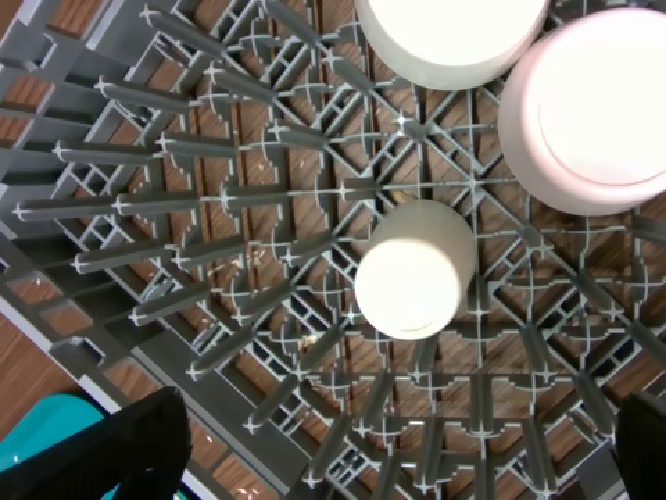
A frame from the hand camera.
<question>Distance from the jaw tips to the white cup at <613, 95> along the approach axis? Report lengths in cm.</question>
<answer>Estimated 16.5 cm.</answer>
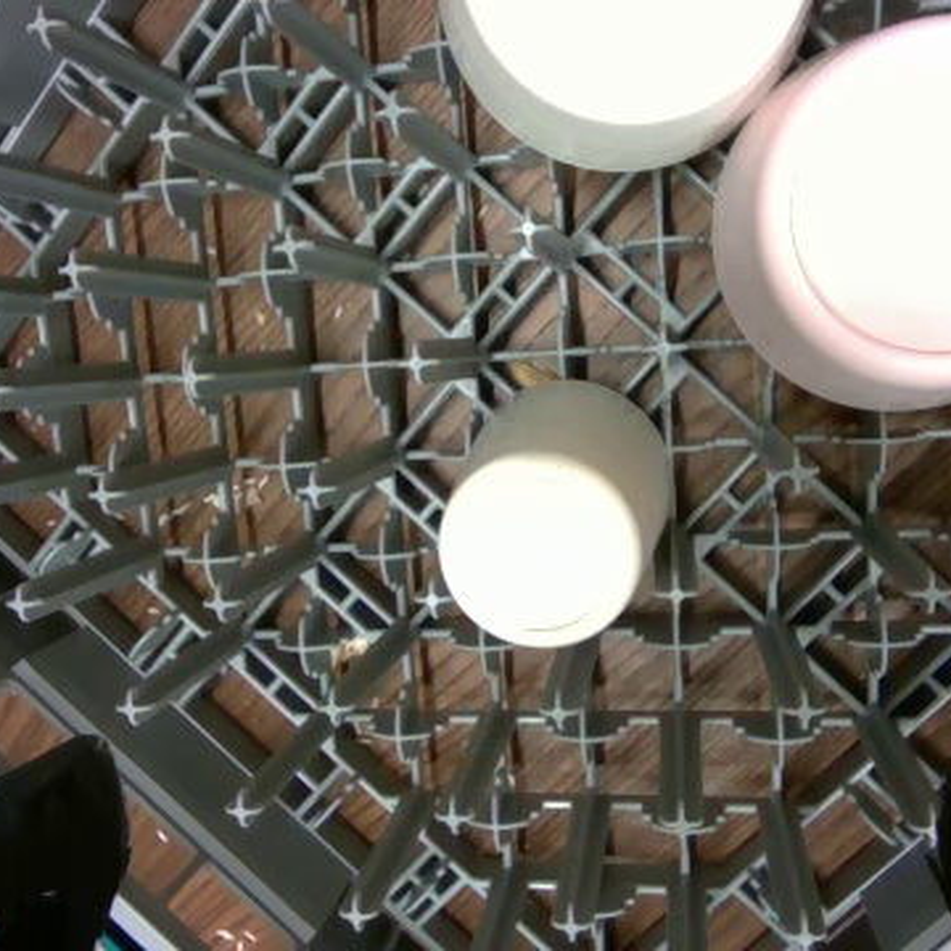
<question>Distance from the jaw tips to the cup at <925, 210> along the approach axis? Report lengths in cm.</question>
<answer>Estimated 16.2 cm.</answer>
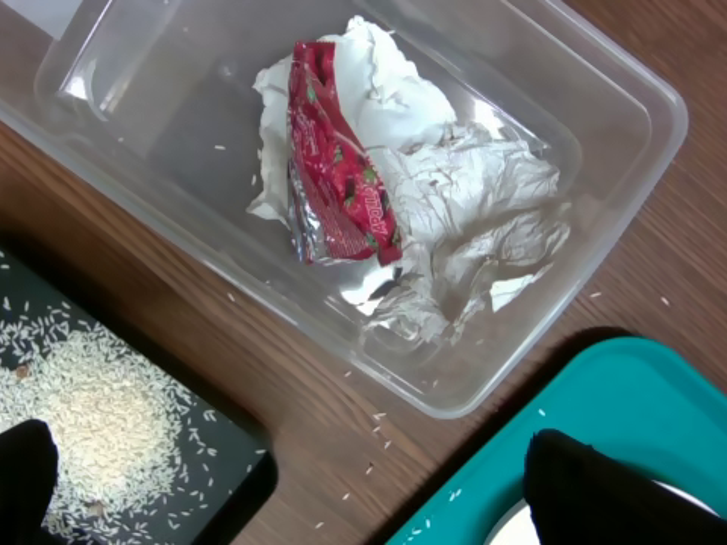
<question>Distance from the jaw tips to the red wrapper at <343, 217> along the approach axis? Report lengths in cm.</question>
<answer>Estimated 19.5 cm.</answer>
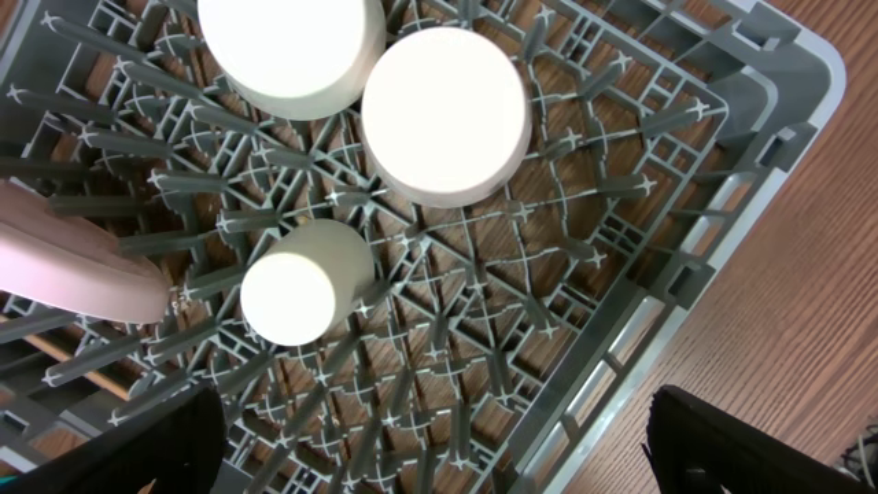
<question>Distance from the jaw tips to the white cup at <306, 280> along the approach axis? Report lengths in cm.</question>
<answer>Estimated 15.3 cm.</answer>
